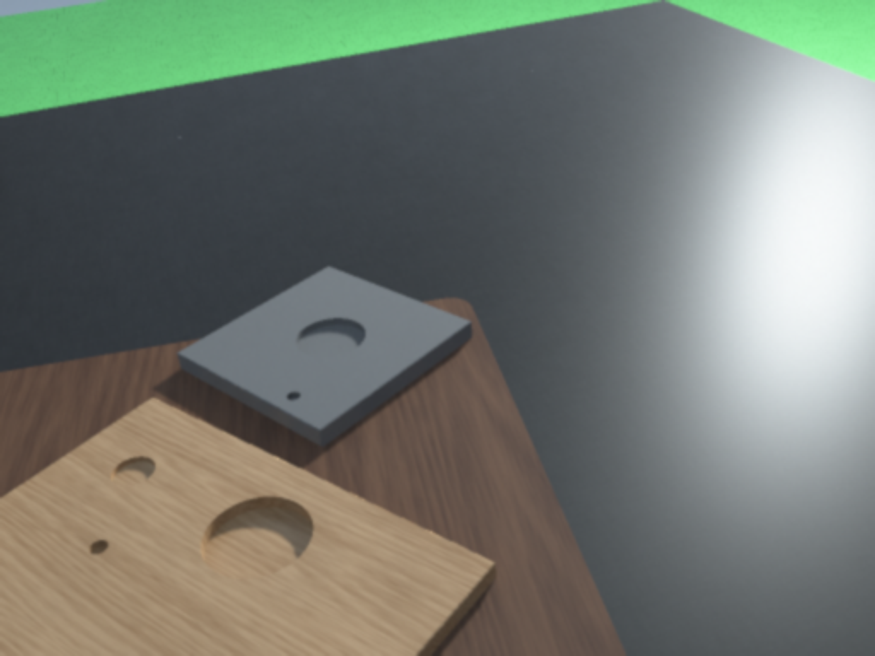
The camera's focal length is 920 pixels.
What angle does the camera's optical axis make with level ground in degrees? 33
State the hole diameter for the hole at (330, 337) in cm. 3.8
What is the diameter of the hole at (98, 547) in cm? 0.8
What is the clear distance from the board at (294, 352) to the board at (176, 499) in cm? 2.3
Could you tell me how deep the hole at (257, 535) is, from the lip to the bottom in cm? 0.7
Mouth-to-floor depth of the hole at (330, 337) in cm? 0.5
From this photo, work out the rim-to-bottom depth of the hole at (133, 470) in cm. 0.3
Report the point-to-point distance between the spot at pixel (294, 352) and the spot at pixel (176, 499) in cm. 11.3
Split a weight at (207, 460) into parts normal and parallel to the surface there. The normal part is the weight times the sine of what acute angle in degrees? 90
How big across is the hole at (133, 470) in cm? 2.0
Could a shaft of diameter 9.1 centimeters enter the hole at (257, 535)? Nope.
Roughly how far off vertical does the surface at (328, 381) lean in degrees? 90
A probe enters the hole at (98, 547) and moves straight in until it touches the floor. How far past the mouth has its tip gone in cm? 0.4
